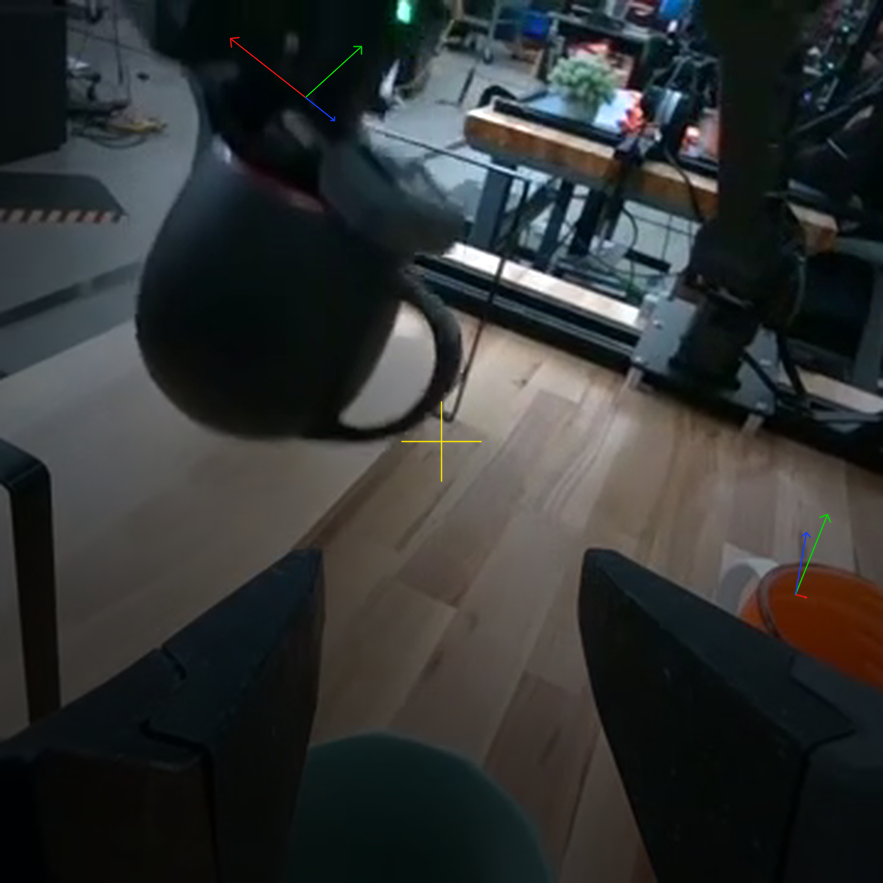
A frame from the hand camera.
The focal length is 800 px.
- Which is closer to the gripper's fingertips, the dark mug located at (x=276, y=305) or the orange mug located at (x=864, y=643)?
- the dark mug
